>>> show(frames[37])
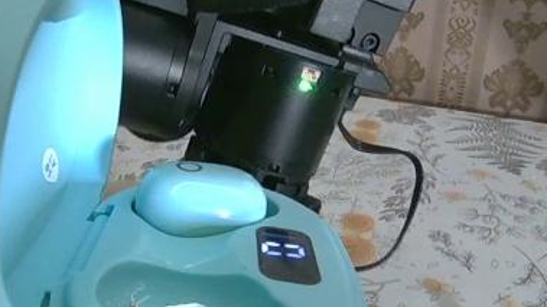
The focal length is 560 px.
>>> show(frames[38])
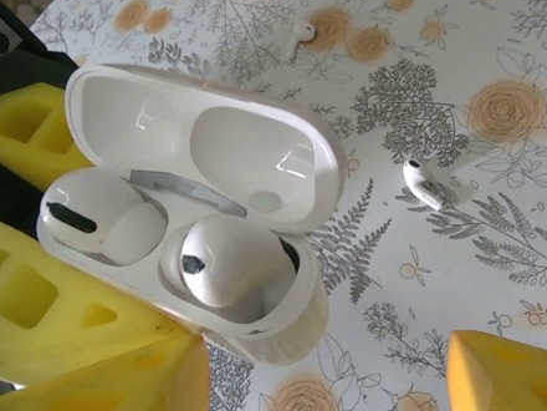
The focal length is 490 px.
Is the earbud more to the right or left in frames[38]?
left
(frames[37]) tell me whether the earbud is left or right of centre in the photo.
left
